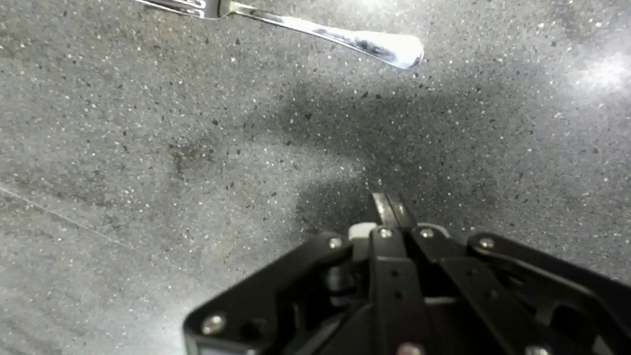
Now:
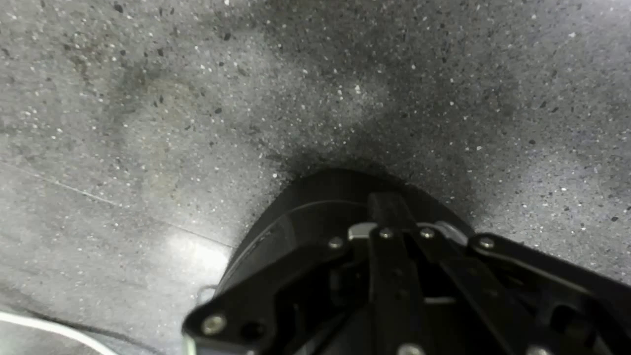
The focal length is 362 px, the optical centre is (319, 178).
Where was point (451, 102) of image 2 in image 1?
[449, 193]
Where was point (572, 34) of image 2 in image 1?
[529, 149]
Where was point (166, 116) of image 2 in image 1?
[233, 196]
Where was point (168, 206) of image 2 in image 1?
[219, 271]
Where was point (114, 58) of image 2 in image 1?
[204, 154]
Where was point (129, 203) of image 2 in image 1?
[187, 267]
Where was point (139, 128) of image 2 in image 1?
[210, 205]
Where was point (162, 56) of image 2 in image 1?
[239, 154]
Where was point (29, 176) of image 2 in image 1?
[108, 242]
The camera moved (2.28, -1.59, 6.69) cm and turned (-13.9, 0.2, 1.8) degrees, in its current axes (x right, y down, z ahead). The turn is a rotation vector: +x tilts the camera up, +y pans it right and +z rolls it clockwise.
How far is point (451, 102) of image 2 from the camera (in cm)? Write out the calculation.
Same point in image 1: (449, 193)
Lens distortion: small
Without the rotation = (449, 193) rotated by (13.9, -0.2, -1.8) degrees = (449, 100)
Shift in x = 449 - 451 = -2 px, too small to triangulate
Depth ≈ 20.2 cm
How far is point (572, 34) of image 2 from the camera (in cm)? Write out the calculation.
Same point in image 1: (529, 149)
Lens distortion: small
Without the rotation = (529, 149) rotated by (13.9, -0.2, -1.8) degrees = (536, 50)
Shift in x = 536 - 572 = -36 px
Pixels from centre = 536 - 319 = 217 px
Depth = (focal length · move right - pixels from centre · move ahead) / shift = (362 · 2.28 - 217 · 6.69) / (-36) = (825.36 - 1451.73) / (-36) = -626.37 / (-36) = 17.4 cm
